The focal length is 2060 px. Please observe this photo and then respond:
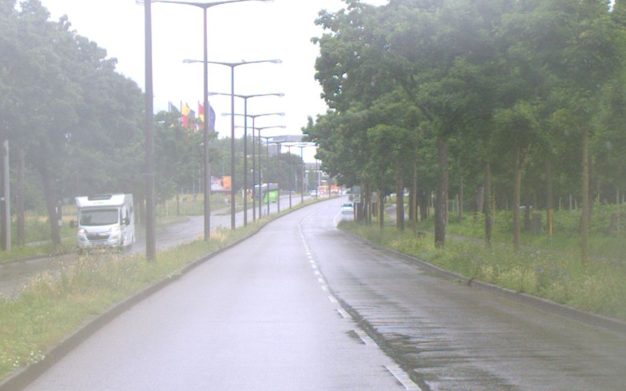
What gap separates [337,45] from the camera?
6820cm

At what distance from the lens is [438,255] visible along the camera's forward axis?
6522 centimetres

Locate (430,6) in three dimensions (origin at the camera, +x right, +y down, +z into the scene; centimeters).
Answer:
(376, -603, 6639)

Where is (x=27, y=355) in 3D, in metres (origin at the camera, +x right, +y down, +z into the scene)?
(-2.51, 1.40, 17.98)

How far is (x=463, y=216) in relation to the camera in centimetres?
6986

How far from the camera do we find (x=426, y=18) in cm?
5877

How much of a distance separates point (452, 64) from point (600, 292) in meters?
26.1

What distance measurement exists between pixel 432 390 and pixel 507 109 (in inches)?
1375

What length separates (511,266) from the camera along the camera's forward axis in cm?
4364

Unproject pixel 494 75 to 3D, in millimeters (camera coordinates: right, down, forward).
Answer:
(4465, -2922, 50916)

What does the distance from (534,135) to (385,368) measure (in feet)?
103

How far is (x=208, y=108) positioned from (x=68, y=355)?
3922mm

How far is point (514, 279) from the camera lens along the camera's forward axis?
42727mm

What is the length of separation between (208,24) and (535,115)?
1321 inches

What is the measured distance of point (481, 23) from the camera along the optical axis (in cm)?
5142

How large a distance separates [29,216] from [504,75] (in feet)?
116

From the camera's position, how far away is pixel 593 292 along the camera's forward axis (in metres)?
33.1

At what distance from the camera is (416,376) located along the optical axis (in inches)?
744
